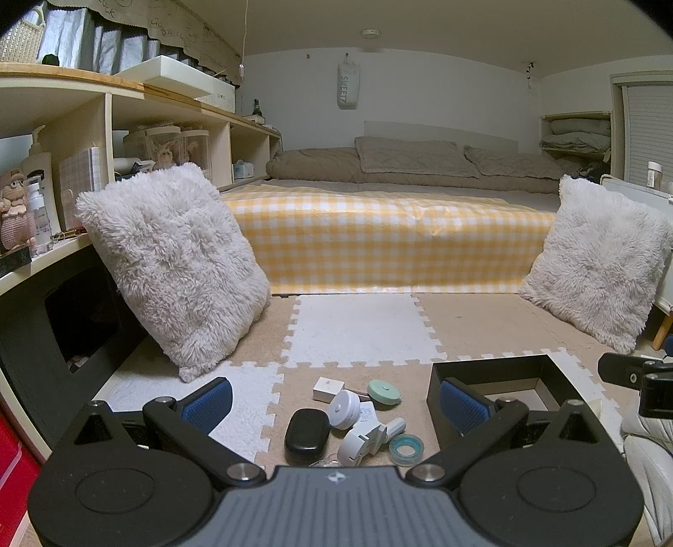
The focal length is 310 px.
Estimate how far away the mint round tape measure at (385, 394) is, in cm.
45.2
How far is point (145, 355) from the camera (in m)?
0.544
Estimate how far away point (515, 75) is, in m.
1.554
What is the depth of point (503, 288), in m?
0.782
